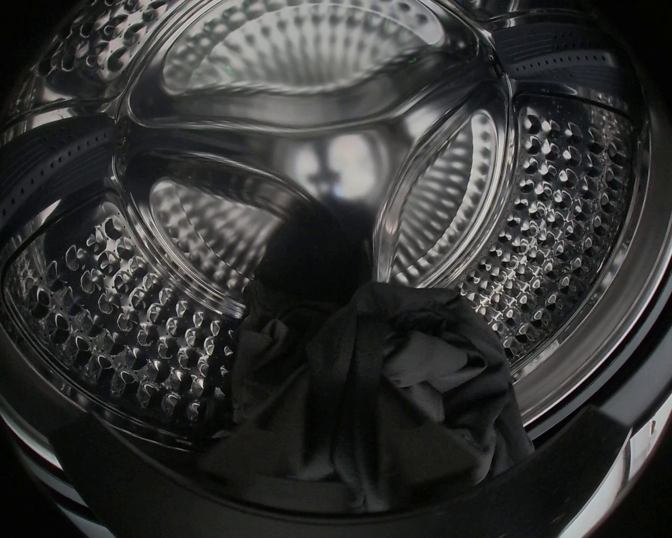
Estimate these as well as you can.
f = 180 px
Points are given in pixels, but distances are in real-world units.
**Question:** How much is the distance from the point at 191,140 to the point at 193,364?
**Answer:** 24.1 cm

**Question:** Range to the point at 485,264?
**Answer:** About 24.6 cm.

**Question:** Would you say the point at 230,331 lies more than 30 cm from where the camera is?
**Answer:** no

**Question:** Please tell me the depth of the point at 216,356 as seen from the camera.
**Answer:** Around 20.0 cm.

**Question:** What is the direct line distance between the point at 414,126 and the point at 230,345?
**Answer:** Looks like 33.7 cm.

